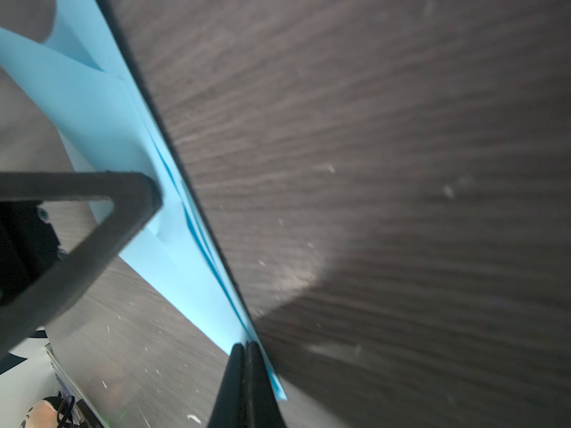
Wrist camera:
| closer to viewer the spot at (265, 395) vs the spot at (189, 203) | the spot at (265, 395) |
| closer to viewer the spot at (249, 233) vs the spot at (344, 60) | the spot at (344, 60) |
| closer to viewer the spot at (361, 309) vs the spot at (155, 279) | the spot at (361, 309) |
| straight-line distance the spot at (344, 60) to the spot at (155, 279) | 0.124 m |
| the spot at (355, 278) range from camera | 0.068 m |
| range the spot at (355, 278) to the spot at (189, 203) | 0.064 m |
